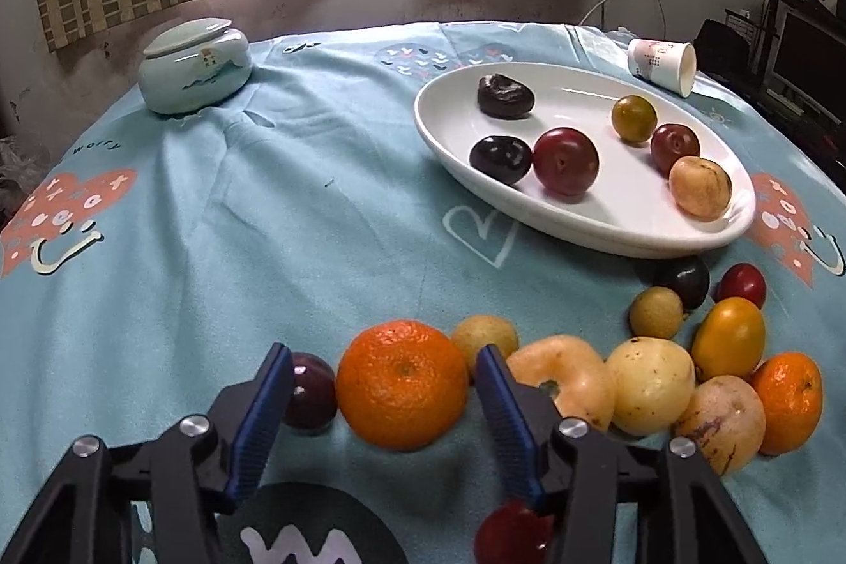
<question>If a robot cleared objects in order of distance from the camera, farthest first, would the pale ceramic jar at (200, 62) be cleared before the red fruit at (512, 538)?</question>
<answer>Yes.</answer>
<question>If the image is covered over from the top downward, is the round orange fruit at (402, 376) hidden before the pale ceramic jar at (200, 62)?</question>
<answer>No.</answer>
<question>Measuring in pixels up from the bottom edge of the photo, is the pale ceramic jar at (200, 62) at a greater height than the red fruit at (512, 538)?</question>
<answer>Yes.</answer>
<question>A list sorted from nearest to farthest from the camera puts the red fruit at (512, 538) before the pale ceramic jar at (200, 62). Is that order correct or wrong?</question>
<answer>Correct.</answer>
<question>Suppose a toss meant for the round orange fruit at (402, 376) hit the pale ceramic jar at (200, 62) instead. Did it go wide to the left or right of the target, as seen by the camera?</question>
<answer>Left.</answer>
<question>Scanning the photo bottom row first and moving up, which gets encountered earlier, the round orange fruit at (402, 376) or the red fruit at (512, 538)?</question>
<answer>The red fruit.</answer>
